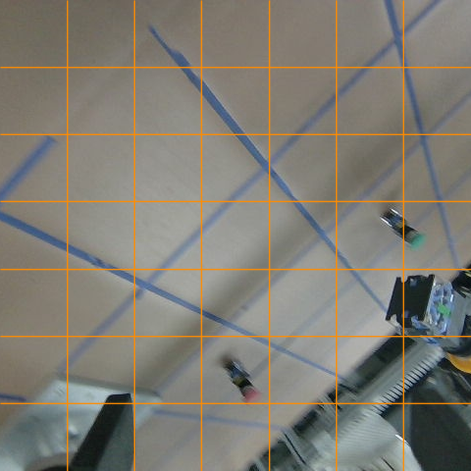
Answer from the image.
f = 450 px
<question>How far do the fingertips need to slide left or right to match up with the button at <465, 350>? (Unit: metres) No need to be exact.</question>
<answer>Right by 0.23 meters</answer>
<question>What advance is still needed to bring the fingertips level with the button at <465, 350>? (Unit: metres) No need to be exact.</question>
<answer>Approximately 0.30 meters</answer>
